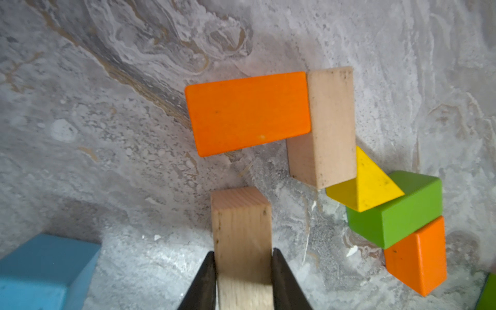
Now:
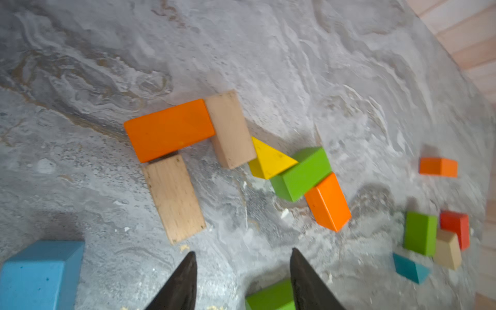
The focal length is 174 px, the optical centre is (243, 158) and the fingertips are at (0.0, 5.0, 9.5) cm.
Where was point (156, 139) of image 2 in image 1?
[228, 124]
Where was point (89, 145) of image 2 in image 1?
[126, 112]
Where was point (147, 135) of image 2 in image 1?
[215, 115]
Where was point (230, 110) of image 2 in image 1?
[340, 99]
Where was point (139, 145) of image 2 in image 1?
[202, 128]
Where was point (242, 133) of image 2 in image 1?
[348, 138]
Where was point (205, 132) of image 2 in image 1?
[298, 127]
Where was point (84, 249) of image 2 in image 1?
[100, 255]
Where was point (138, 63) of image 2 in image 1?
[212, 0]
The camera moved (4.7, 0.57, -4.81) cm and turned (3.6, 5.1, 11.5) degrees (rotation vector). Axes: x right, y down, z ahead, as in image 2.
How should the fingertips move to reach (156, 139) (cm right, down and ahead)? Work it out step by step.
Match in image 1: (228, 124)
Lens distortion: small
Without the rotation = (228, 124) rotated by (-3.6, -5.1, -11.5) degrees = (207, 140)
Shift in x = 207 - 156 = 51 px
Pixels from centre = 207 - 243 = -36 px
Depth = (focal length * move right - pixels from centre * move ahead) / shift = (174 * 4.7 - (-36) * (-4.81)) / 51 = (817.8 - 173.16) / 51 = 644.64 / 51 = 12.6 cm
Right of the camera = (x - centre x) * depth / focal length = (156 - 243) * 12.6 / 174 = -6.3 cm
Down from the camera = (y - centre y) * depth / focal length = (139 - 158) * 12.6 / 174 = -1.4 cm
From the fingertips = (right, down, depth) - fingertips = (-6.3, -1.4, 12.6) - (0.0, 5.0, 9.5) = (-6.3, -6.4, 3.1) cm
Between the fingers? no
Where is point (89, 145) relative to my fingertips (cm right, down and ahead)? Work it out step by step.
Match in image 1: (126, 112)
Lens distortion: small
Without the rotation = (126, 112) rotated by (-3.6, -5.1, -11.5) degrees = (97, 148)
Shift in x = 97 - 89 = 8 px, too small to triangulate
Estimated depth ~ 13.3 cm
Right of the camera = (x - centre x) * depth / focal length = (89 - 243) * 13.3 / 174 = -11.8 cm
Down from the camera = (y - centre y) * depth / focal length = (145 - 158) * 13.3 / 174 = -1.0 cm
From the fingertips = (right, down, depth) - fingertips = (-11.8, -1.0, 13.3) - (0.0, 5.0, 9.5) = (-11.8, -6.0, 3.8) cm
Between the fingers? no
